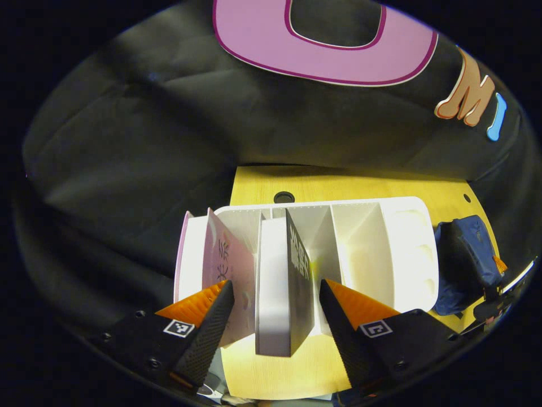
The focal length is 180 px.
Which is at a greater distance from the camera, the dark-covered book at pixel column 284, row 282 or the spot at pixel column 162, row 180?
spot at pixel column 162, row 180

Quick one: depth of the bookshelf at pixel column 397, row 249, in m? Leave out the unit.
0.21

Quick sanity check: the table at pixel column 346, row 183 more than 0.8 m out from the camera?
no

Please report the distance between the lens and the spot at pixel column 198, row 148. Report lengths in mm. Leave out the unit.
340

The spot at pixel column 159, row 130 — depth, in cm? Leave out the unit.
25

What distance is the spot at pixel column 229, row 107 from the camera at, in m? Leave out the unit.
0.25

